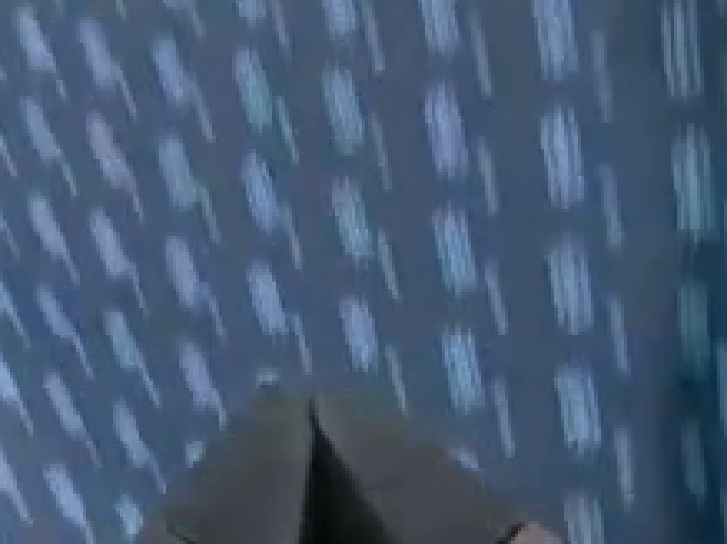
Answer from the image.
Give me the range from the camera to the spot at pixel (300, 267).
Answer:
15 centimeters
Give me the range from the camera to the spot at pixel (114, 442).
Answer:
17 centimeters
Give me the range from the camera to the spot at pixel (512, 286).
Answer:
14 centimeters
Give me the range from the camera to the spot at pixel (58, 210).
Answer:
17 centimeters
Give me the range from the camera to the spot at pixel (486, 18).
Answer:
13 centimeters
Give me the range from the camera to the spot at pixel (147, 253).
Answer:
16 centimeters
